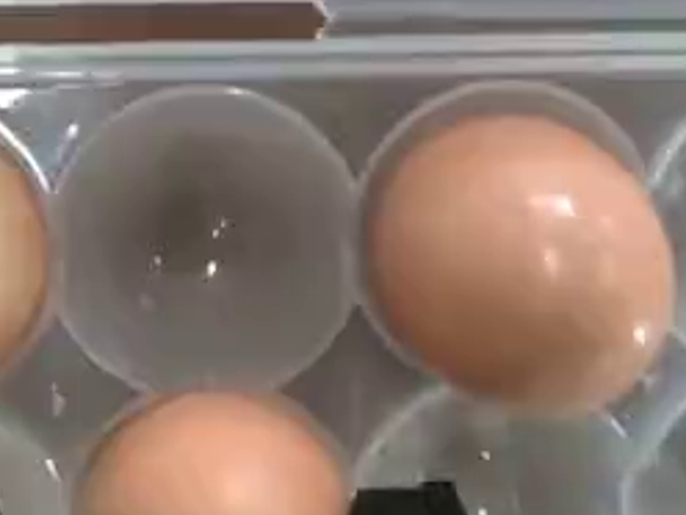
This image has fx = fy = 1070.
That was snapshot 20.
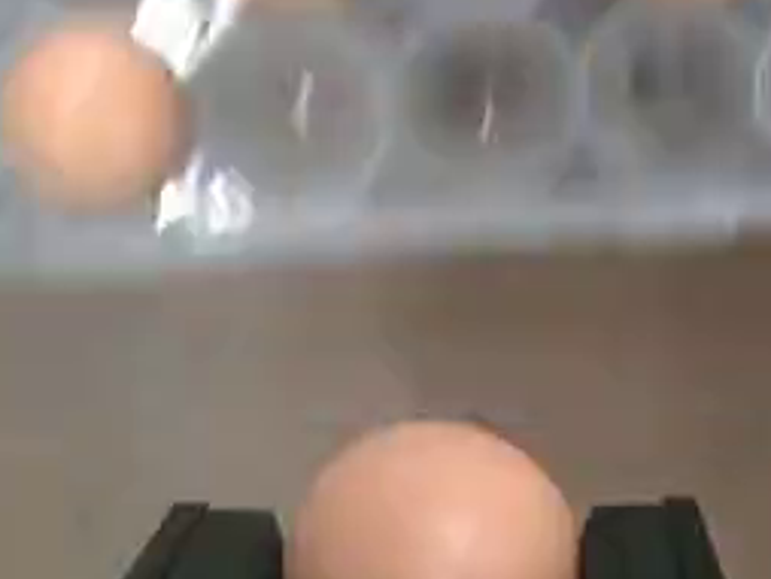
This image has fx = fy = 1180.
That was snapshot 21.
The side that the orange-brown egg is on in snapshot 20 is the right.
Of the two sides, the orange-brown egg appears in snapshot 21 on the left.
